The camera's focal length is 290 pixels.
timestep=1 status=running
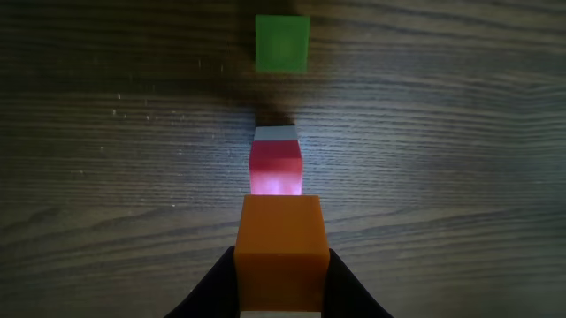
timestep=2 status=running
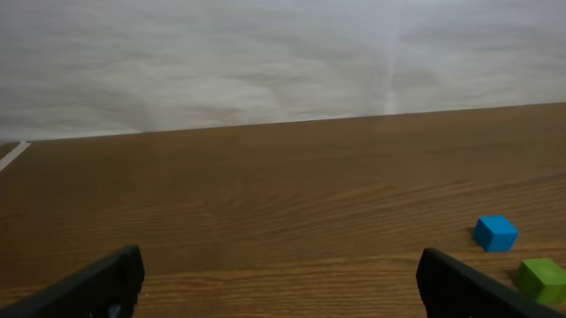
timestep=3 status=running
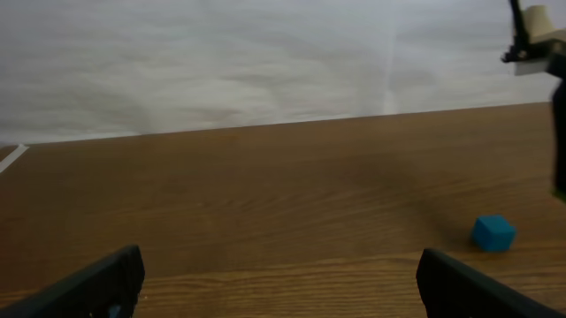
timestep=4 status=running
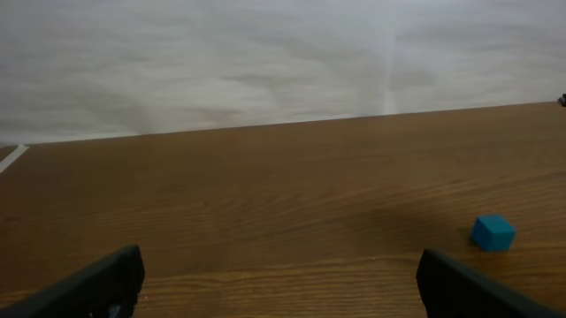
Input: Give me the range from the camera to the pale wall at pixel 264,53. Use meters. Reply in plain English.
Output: The range from the camera to the pale wall at pixel 264,53 is 0.564 metres.
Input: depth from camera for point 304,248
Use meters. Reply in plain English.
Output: Point 304,248 is at a depth of 0.324 metres.
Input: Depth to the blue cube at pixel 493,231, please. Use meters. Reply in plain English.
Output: From where the picture was taken, the blue cube at pixel 493,231 is about 0.295 metres away.
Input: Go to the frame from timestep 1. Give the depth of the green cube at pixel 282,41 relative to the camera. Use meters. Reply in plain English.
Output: Looking through the camera, the green cube at pixel 282,41 is about 0.139 metres away.
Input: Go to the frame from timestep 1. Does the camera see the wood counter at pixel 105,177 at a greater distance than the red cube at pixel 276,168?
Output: yes
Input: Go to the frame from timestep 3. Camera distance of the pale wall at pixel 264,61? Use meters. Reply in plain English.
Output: As far as I can tell, the pale wall at pixel 264,61 is 0.572 metres from the camera.
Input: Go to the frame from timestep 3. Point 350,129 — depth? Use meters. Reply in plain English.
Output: Point 350,129 sits 0.595 metres from the camera.
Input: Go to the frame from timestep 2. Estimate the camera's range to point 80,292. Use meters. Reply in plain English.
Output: Relative to the camera, point 80,292 sits at a depth of 0.071 metres.
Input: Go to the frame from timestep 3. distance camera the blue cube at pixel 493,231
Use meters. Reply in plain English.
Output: The blue cube at pixel 493,231 has a depth from the camera of 0.295 metres.
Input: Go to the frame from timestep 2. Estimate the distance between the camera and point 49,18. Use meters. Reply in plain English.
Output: The camera sees point 49,18 at a depth of 0.490 metres.
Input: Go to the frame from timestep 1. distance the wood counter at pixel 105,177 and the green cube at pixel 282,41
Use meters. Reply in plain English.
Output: The green cube at pixel 282,41 lies at a distance from the wood counter at pixel 105,177 of about 0.146 metres.
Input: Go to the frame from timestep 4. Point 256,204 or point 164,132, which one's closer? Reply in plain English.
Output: Of point 164,132 and point 256,204, the lower depth value goes to point 256,204.
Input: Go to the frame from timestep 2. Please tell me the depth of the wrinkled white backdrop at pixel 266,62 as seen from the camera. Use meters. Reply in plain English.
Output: The distance between the lens and the wrinkled white backdrop at pixel 266,62 is 0.574 metres.
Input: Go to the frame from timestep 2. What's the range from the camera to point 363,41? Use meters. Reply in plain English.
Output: From the lens, point 363,41 is about 0.566 metres away.
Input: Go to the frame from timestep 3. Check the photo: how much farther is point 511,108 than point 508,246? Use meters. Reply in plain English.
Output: Depth-wise, point 511,108 exceeds point 508,246 by 0.332 metres.
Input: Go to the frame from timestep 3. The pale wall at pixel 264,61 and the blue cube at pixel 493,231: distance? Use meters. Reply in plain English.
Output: The segment joining the pale wall at pixel 264,61 and the blue cube at pixel 493,231 has a length of 0.461 metres.
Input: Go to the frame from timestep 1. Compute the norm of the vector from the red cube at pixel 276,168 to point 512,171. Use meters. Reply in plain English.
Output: The straight-line distance between the red cube at pixel 276,168 and point 512,171 is 0.178 metres.
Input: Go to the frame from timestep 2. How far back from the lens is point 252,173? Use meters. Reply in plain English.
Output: The image puts point 252,173 at a depth of 0.464 metres.
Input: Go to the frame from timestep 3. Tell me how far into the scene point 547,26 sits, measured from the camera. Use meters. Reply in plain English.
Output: The camera's distance to point 547,26 comes out to 0.219 metres.
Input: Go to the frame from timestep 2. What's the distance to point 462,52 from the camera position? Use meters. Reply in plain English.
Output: The camera's distance to point 462,52 comes out to 0.583 metres.
